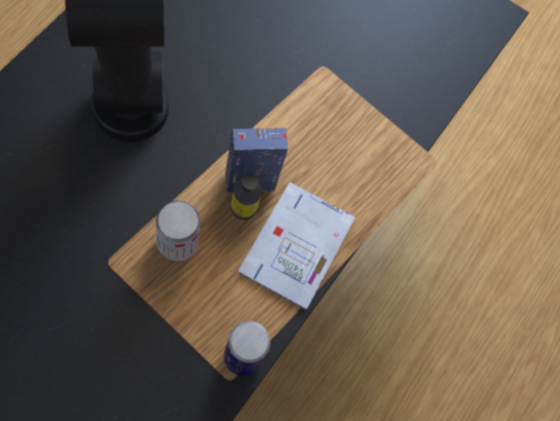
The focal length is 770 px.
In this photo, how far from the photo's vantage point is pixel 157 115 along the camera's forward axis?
56.21 inches

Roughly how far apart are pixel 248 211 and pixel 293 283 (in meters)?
0.151

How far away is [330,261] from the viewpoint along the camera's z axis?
1.389 m

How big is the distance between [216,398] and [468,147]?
146.0 cm

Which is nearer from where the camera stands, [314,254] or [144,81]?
[144,81]

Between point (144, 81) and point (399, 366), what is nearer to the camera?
point (144, 81)

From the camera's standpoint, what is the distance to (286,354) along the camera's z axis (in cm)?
211.9

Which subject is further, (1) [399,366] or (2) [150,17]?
(1) [399,366]

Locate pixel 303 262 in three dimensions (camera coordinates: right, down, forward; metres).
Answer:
(0.042, 0.093, 1.381)

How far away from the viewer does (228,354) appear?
4.011 ft

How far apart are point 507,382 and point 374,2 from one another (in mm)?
1154

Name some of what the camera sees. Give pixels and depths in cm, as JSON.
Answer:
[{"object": "box", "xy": [256, 156], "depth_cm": 129.5}, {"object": "book", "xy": [297, 246], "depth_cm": 139.2}, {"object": "bottle", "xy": [246, 196], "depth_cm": 132.3}, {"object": "can", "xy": [246, 347], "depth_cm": 119.3}]

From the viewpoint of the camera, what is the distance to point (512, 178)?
243.1 cm

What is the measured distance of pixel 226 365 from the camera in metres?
1.287

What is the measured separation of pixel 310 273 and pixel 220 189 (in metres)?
0.229

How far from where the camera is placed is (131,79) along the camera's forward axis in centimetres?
120.0

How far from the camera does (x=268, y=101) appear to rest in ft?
4.962

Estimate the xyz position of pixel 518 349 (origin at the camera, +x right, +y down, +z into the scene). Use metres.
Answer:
(0.682, 0.399, 2.217)
